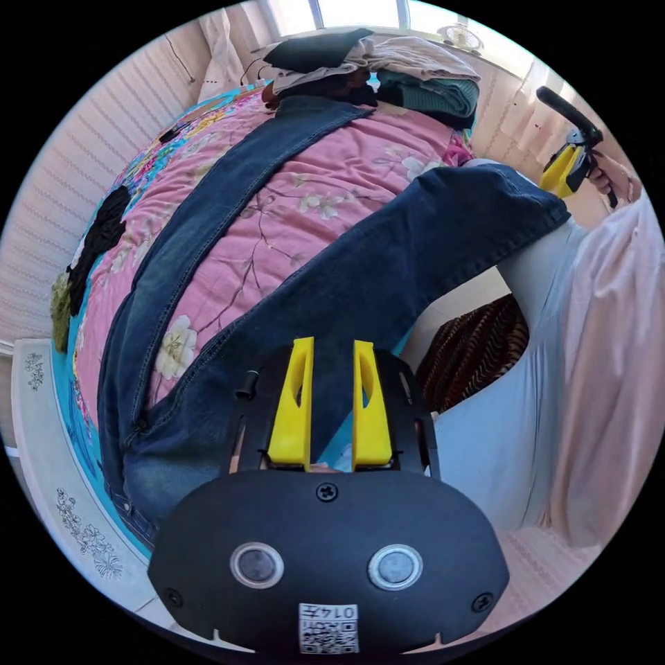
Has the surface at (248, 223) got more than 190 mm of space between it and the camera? Yes
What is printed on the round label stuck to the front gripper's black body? The label is rectangular, not round; it has a QR code and some text.
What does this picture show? A fisheye view from a gripper with yellow fingers shows a pair of dark blue jeans spread out on a pink floral bed, with a pile of clothes at the far side and a person in pale clothing at the right.
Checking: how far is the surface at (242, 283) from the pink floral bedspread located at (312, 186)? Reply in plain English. The segment joining the surface at (242, 283) and the pink floral bedspread located at (312, 186) has a length of 210 mm.
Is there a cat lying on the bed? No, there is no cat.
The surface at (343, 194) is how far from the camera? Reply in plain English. In camera coordinates, the surface at (343, 194) has a depth of 272 mm.
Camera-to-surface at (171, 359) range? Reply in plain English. Relative to the camera, the surface at (171, 359) sits at a depth of 262 mm.
